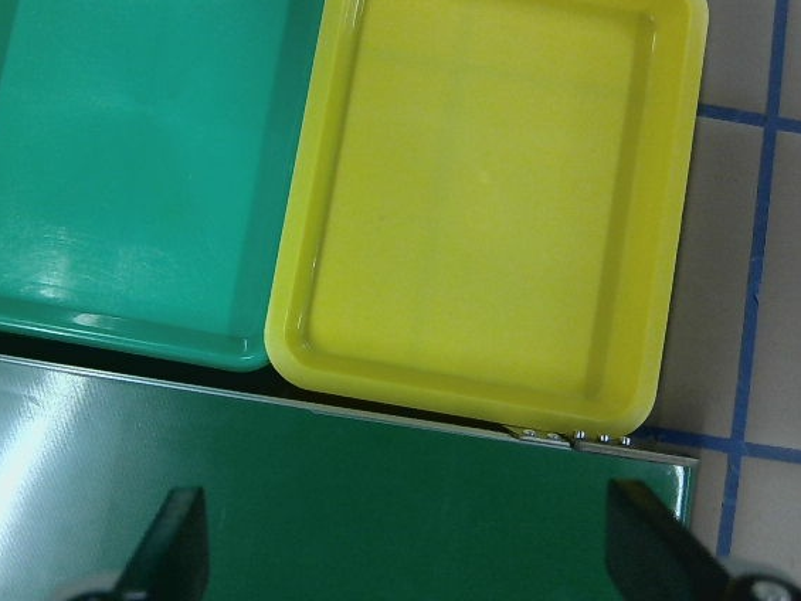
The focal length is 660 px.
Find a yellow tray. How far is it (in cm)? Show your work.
Pixel: (484, 221)
Opposite edges: (301, 141), (681, 208)
Size in pixels = sqrt((681 - 301)^2 + (208 - 141)^2) = 386 px
Actual size ≈ 25.8 cm
Distance = focal length * actual size / size in pixels = 660 * 25.8 / 386 = 44.1 cm
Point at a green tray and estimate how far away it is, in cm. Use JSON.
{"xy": [109, 182], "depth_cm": 46.0}
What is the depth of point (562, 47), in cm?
47.6
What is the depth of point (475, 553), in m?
0.39
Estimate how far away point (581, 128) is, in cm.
47.2
